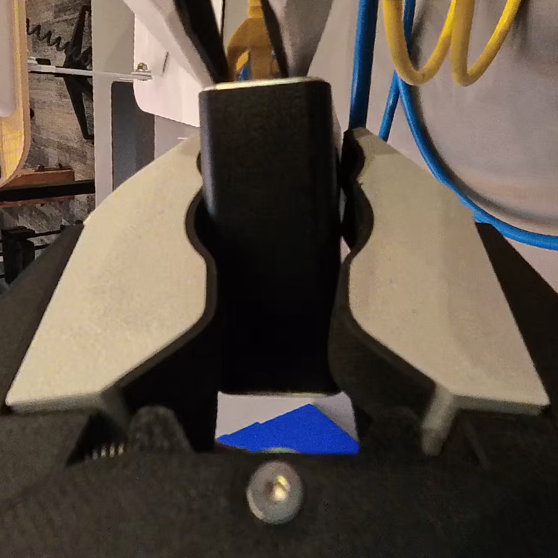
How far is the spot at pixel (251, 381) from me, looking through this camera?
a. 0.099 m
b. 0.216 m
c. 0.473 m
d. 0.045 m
a.
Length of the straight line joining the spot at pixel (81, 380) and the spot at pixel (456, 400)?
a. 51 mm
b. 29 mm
a.
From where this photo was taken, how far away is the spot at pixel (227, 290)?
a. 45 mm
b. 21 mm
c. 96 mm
c.
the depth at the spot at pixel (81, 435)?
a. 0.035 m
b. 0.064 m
b.
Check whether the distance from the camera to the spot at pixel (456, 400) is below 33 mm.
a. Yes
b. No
b.
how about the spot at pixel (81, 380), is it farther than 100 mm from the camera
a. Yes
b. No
b.
